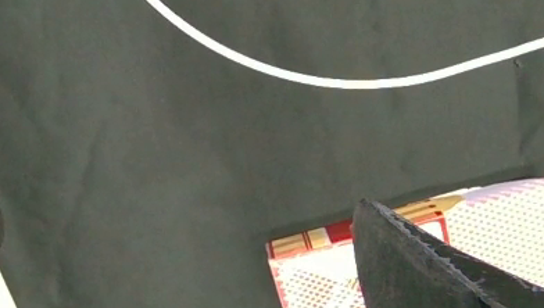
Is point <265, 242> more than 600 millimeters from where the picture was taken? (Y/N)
N.
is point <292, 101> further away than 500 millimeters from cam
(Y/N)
N.
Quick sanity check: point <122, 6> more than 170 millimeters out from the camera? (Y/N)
Y.
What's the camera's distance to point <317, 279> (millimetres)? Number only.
313
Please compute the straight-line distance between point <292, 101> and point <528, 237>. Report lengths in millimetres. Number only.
138
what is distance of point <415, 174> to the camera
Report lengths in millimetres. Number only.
324
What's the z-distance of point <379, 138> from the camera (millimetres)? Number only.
316
